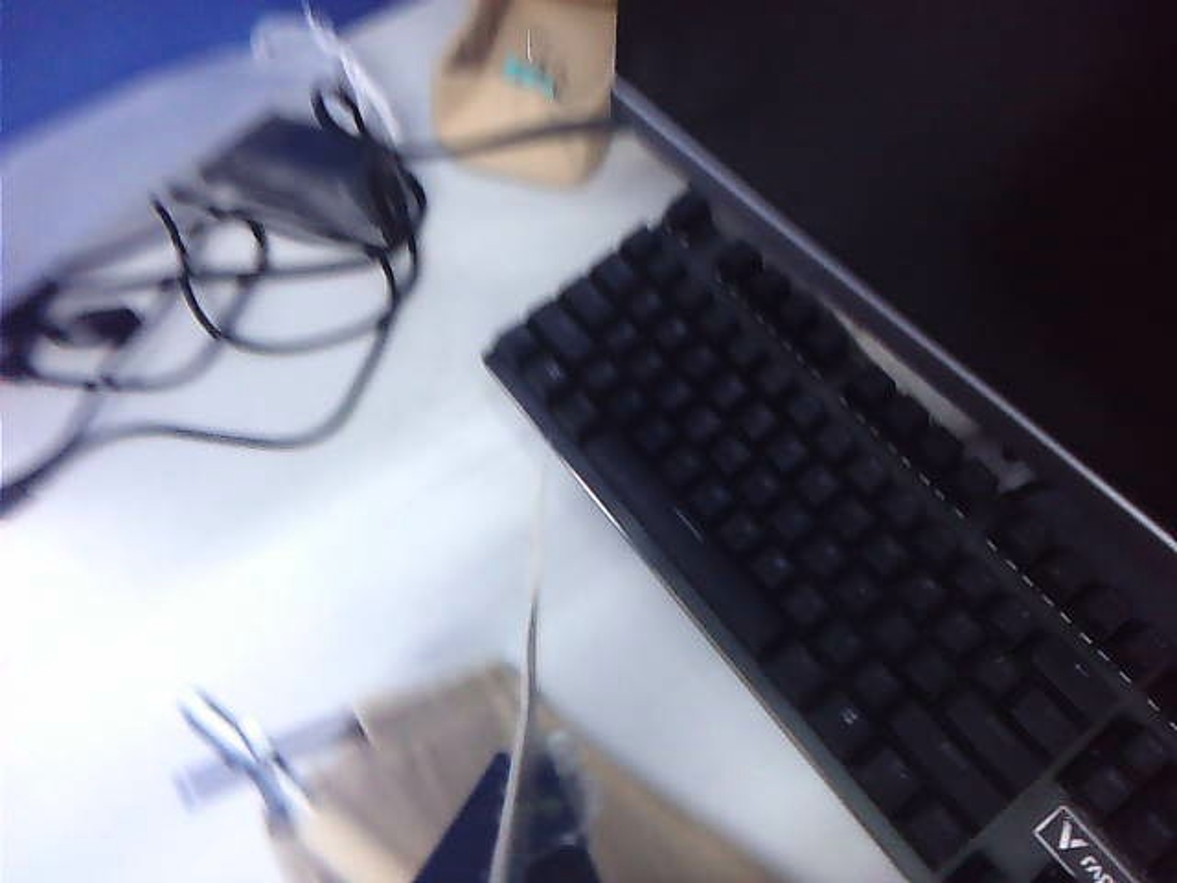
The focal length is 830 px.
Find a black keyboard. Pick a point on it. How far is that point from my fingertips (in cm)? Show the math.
Where the fingertips would meet: pixel (520, 764), depth ≈ 9.6 cm
Black keyboard: pixel (979, 694), depth ≈ 31.7 cm
Ahead = object depth − fingertip depth = 31.7 − 9.6 = 22.1 cm
Right of the fingertips ≈ 15.2 cm
Down from the fingertips ≈ 5.9 cm
Total distance = √(ahead² + right² + down²) = √(22.1² + 15.2² + 5.9²) = 27.5 cm
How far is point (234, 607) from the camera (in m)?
0.376
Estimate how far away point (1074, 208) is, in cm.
19.0
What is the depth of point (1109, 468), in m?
0.237
